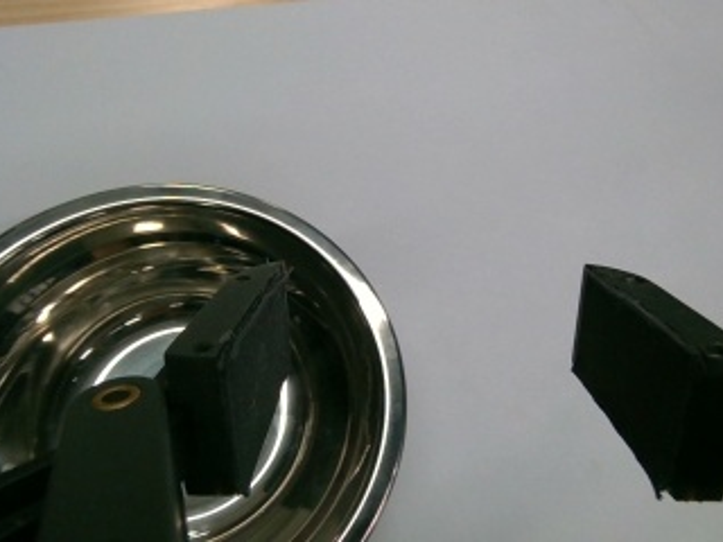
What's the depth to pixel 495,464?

Approx. 20.7 centimetres.

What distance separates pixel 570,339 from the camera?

Approx. 24.2 centimetres.

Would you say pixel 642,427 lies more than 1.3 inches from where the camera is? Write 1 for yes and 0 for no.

1

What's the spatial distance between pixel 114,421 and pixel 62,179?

Approx. 18.7 centimetres.

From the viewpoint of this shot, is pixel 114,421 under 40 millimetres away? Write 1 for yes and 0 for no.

0

